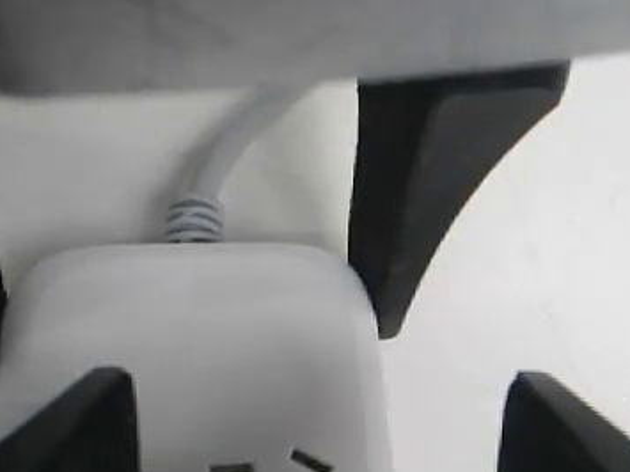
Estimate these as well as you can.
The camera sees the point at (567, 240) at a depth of 8.7 in.
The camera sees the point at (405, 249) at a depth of 6.4 in.
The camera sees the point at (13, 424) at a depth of 6.1 in.
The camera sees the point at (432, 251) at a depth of 6.5 in.
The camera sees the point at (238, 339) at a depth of 6.5 in.
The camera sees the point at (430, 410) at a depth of 7.8 in.
